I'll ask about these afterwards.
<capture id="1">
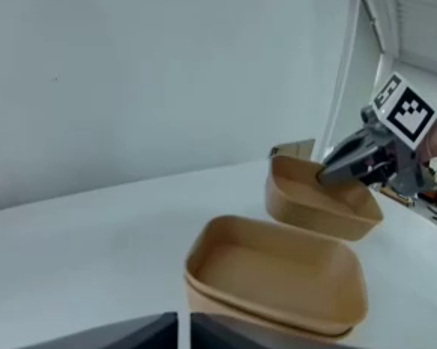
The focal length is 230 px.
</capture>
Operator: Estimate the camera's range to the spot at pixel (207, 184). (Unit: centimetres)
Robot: 50.0 cm
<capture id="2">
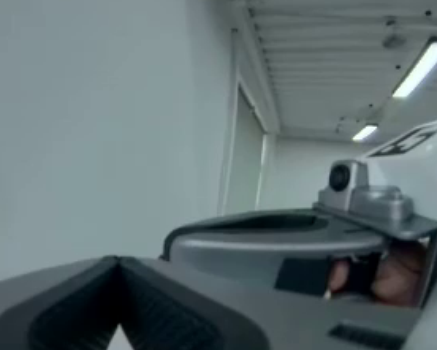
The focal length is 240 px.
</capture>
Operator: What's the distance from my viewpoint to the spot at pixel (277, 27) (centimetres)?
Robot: 220.7 cm
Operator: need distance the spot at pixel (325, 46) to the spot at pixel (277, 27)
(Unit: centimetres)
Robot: 59.1 cm
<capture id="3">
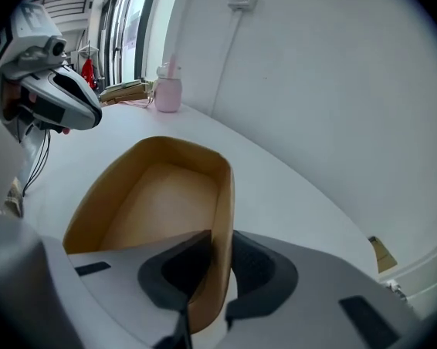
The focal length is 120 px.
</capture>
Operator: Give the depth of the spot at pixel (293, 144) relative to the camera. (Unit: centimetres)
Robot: 38.2 cm
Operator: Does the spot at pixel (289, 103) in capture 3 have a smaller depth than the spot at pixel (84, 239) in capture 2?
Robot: yes
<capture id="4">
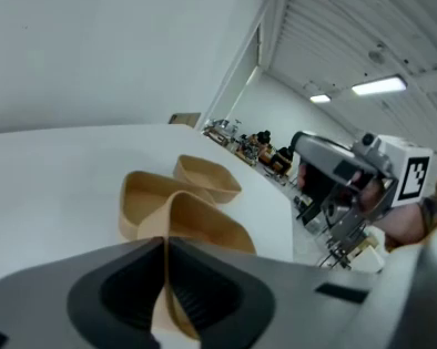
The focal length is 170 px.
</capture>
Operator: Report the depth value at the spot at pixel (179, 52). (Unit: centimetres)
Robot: 65.3 cm
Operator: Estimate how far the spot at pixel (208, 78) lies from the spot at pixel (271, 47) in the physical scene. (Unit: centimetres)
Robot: 295.8 cm
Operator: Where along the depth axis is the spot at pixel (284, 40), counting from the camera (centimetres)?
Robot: 281.2 cm
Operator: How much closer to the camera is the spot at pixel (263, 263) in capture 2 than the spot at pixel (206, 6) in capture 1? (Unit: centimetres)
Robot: 42.8 cm
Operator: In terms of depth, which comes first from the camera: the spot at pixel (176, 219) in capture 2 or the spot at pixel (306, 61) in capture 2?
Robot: the spot at pixel (176, 219) in capture 2
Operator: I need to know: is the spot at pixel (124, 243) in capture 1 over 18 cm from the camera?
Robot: yes
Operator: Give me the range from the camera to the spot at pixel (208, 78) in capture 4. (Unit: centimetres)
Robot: 124.4 cm
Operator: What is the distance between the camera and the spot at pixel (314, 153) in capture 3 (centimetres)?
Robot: 35.2 cm
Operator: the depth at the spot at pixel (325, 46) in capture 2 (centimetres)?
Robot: 242.1 cm
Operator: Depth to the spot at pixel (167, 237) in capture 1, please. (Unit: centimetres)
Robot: 32.0 cm
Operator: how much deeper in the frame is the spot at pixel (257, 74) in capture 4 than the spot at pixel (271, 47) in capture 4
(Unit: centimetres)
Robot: 149.7 cm
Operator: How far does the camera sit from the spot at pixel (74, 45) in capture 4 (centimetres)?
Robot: 22.5 cm
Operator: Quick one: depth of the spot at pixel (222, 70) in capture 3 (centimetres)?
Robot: 37.2 cm
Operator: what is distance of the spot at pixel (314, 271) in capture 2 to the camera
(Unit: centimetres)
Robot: 10.8 cm
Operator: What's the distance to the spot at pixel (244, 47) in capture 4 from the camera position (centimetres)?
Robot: 151.9 cm
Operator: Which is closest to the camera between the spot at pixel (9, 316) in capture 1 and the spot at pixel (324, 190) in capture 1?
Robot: the spot at pixel (9, 316) in capture 1
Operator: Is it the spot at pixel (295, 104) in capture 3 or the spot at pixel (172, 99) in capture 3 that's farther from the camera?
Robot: the spot at pixel (172, 99) in capture 3
